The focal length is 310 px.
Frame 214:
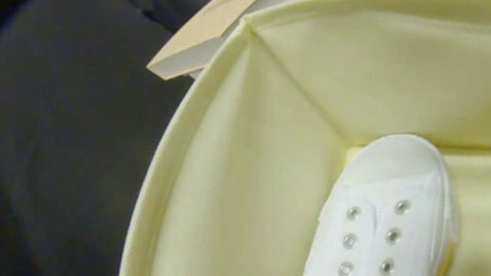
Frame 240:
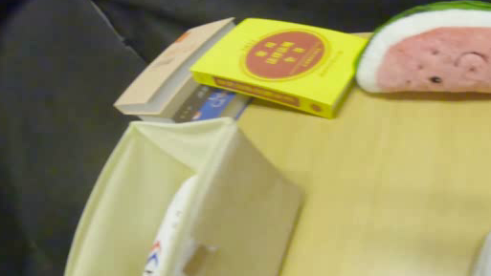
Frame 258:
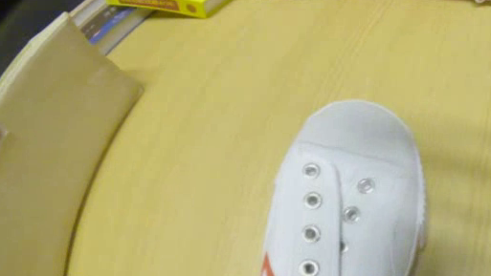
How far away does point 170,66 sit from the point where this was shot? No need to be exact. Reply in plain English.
That's 40 centimetres.
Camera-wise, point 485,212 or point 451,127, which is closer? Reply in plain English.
Point 485,212, I think.
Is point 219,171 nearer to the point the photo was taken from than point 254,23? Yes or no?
yes
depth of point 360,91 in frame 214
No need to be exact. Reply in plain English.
The depth is 18 centimetres.
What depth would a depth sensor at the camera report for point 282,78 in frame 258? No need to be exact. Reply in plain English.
About 30 centimetres from the camera.
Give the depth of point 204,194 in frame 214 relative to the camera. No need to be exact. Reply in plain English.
Its depth is about 15 centimetres.
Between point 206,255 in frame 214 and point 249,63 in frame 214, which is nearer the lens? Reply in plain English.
I'd say point 206,255 in frame 214.
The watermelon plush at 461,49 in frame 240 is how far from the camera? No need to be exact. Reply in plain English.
About 31 centimetres.
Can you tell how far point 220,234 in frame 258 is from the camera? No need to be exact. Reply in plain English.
About 22 centimetres.
